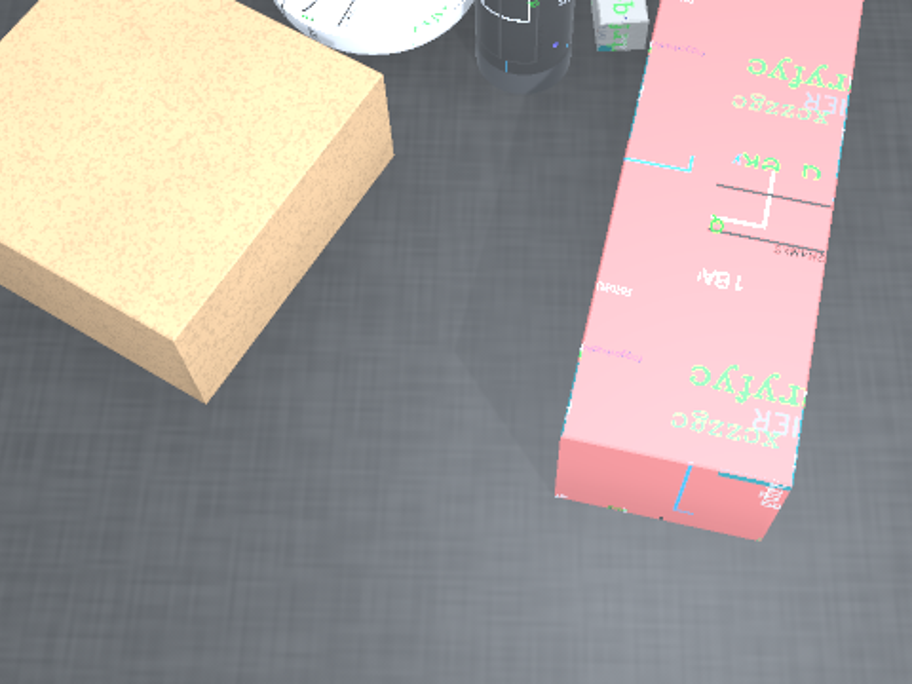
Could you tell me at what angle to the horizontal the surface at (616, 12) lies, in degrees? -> 2 deg.
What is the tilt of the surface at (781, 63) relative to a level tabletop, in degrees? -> 0 deg.
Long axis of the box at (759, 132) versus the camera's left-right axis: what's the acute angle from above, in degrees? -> 76 deg.
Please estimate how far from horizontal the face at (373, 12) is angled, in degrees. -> 0 deg.
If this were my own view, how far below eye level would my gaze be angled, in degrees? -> 64 deg.
